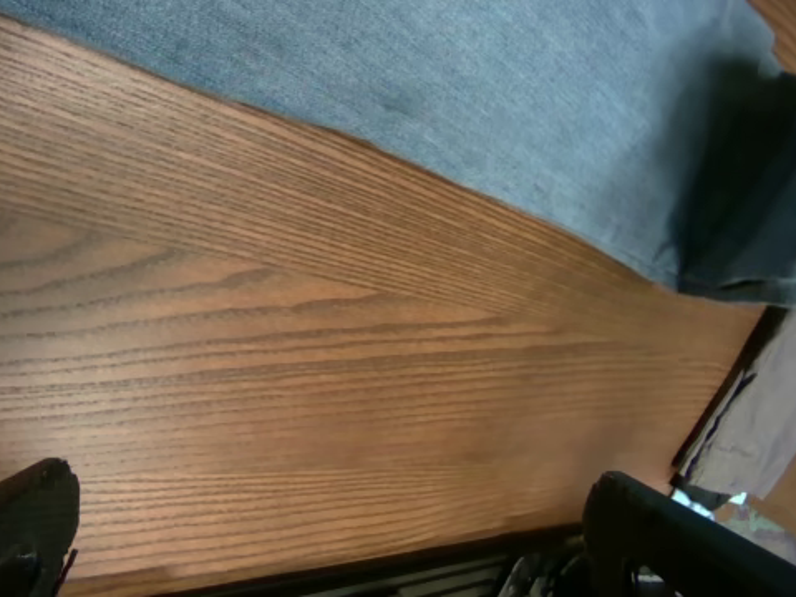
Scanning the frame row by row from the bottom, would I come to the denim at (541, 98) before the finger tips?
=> No.
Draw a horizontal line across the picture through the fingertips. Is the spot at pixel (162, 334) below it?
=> No.
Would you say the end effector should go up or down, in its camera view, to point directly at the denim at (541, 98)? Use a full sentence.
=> Judging by the wrist camera, the tool tip reaches alignment with the denim at (541, 98) by moving up.
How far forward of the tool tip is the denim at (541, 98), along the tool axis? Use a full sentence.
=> The approach depth from the fingertips to the denim at (541, 98) is about 9.8 inches.
